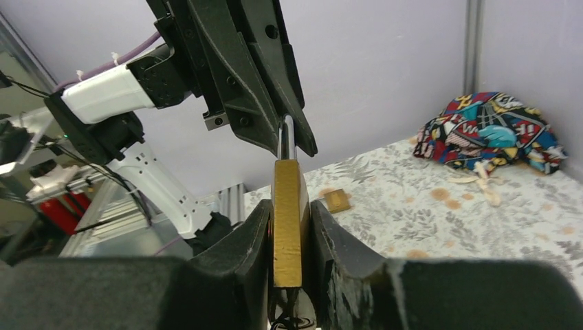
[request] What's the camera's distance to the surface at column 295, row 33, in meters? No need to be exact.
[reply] Roughly 0.71 meters from the viewpoint.
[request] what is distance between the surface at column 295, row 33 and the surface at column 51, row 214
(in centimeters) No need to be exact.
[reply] Roughly 269 centimeters.
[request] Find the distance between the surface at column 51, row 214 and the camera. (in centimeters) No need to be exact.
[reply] About 240 centimeters from the camera.
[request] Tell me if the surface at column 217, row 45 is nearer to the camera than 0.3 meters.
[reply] yes
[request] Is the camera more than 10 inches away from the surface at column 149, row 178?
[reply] yes
